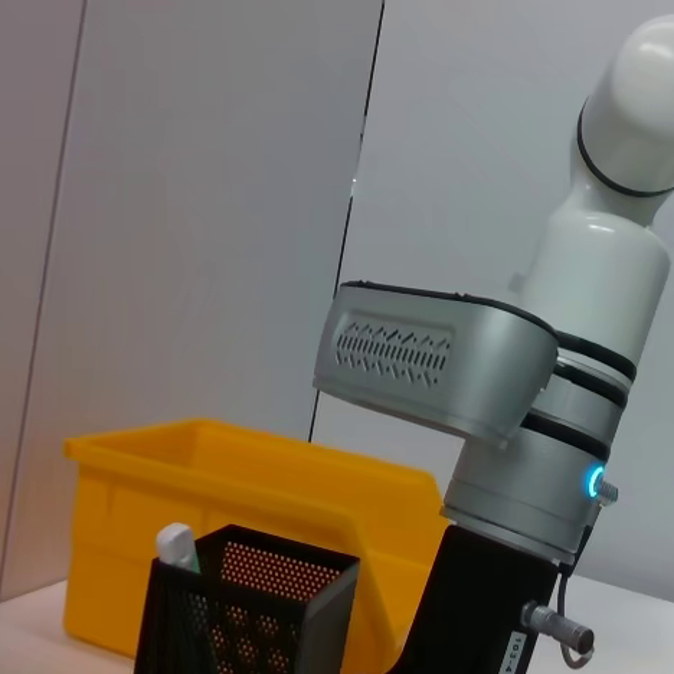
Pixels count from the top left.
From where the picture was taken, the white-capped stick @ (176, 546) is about 375mm away.
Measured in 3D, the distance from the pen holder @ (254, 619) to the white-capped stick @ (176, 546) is 46mm.
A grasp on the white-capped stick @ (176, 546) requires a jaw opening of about 17mm.
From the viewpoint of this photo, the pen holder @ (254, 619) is 364mm away.
